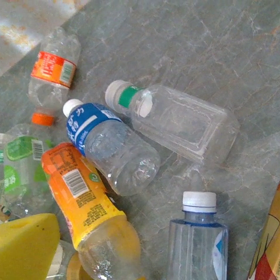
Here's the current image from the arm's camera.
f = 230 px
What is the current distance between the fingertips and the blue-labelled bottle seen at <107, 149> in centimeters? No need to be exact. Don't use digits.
seventeen centimetres
